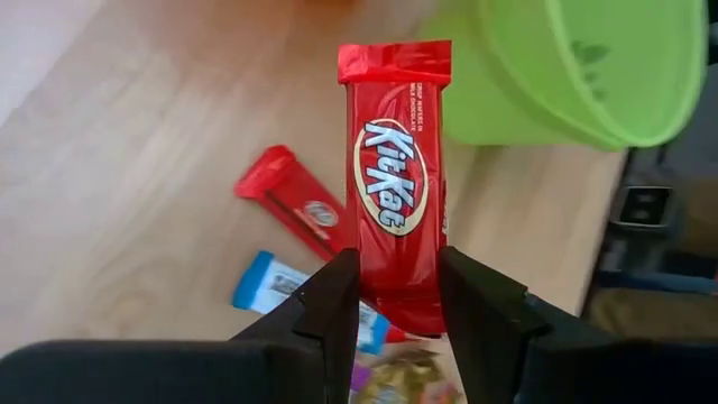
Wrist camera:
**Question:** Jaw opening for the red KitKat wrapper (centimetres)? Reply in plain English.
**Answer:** Looks like 2.8 centimeters.

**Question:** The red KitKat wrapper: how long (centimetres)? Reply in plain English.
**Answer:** It's about 8.0 centimeters long.

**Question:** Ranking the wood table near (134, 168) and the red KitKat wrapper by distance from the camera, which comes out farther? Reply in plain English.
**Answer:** The wood table is the more distant one.

